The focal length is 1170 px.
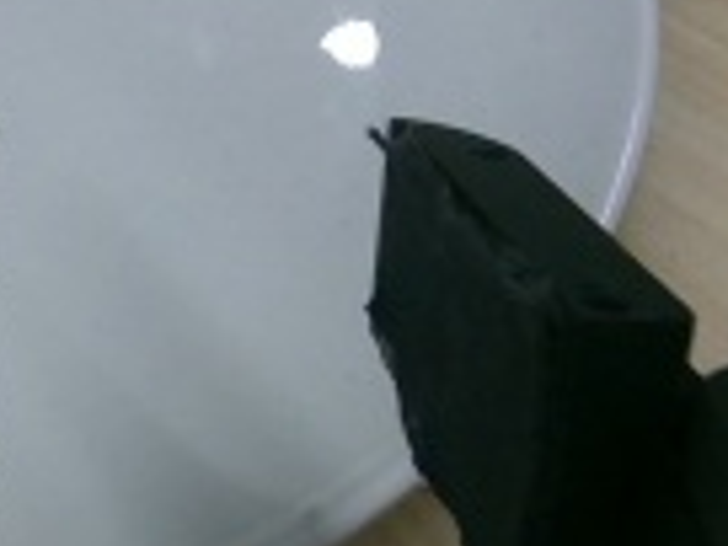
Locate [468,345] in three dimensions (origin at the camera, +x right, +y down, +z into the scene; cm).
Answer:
(0.7, 0.5, 8.6)

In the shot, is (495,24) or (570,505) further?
(495,24)

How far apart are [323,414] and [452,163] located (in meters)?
0.069

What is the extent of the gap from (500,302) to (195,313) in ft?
0.305

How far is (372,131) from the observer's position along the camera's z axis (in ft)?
0.589

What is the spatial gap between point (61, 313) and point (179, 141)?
0.034 meters

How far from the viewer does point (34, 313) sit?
17.0 centimetres

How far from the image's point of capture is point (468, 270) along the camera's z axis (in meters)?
0.086

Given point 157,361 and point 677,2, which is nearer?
point 157,361

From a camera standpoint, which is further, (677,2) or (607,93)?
(677,2)

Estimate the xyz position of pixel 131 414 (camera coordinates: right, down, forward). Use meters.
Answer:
(-0.032, 0.020, 0.159)

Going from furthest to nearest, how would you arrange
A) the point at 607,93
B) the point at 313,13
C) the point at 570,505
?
the point at 313,13, the point at 607,93, the point at 570,505

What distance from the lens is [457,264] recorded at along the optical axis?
0.287ft

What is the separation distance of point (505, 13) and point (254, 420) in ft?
0.236

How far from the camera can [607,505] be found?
7.9 cm

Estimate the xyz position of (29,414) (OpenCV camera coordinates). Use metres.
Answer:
(-0.047, 0.020, 0.161)

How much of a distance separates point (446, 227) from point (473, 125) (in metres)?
0.088

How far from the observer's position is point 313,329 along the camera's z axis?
0.164 metres

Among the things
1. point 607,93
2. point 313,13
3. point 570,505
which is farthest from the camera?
point 313,13

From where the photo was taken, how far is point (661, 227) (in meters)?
0.178

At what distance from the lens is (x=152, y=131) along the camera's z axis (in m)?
0.186

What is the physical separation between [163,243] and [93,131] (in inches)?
1.03

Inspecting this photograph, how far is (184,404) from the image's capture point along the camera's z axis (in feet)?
0.524
